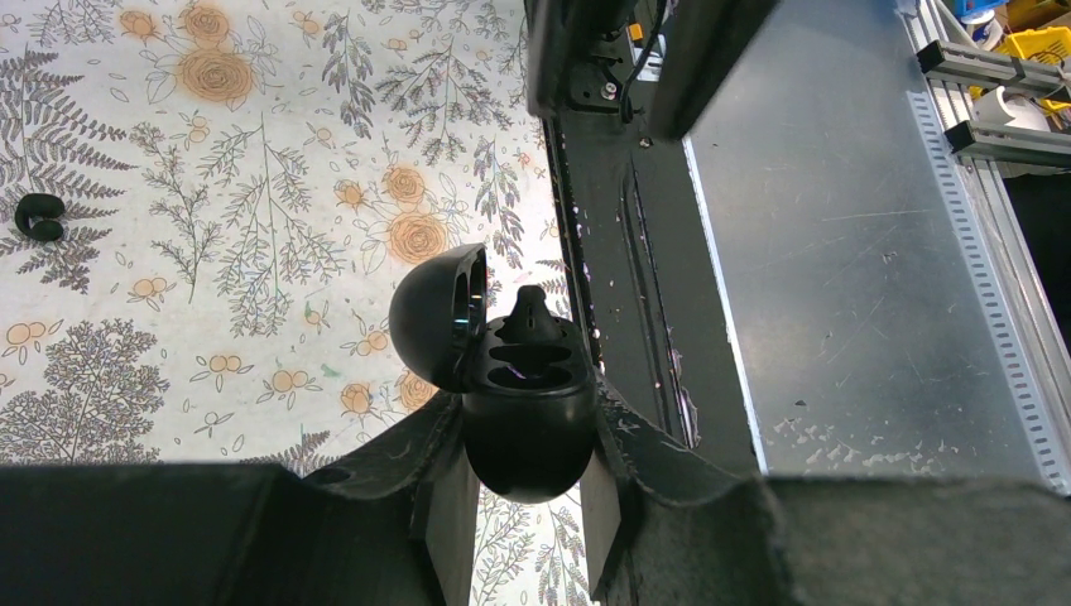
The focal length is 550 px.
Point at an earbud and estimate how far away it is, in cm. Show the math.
Pixel: (38, 207)
Endpoints: (37, 240), (41, 193)
Size in the image = sqrt((41 - 37)^2 + (240 - 193)^2) = 47 px
Actual size: about 2.6 cm
Distance = focal length * actual size / size in the image = 550 * 2.6 / 47 = 30.4 cm
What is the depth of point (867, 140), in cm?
58.5
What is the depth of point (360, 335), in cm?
34.8
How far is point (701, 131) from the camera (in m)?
0.500
